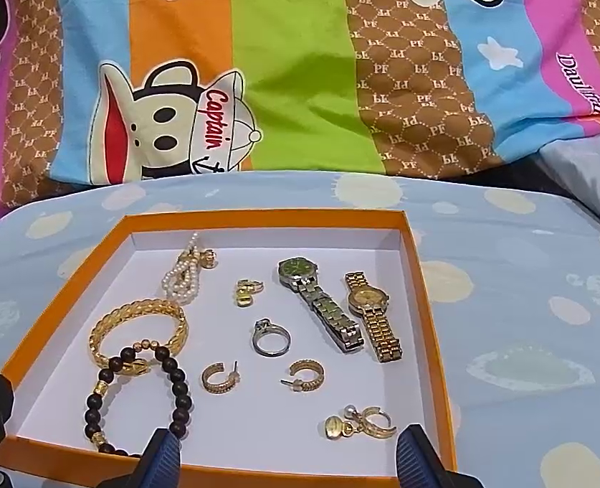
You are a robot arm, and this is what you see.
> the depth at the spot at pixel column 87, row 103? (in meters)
Around 0.517 meters.
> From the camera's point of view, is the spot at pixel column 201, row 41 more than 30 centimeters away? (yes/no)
Yes.
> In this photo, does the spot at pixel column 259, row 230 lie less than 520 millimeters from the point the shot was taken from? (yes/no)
Yes.
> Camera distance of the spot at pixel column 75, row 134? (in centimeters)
Around 52.1 centimeters.
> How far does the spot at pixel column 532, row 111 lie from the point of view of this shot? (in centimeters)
Close to 47.3 centimeters.
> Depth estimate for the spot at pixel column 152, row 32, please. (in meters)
The depth is 0.502 meters.
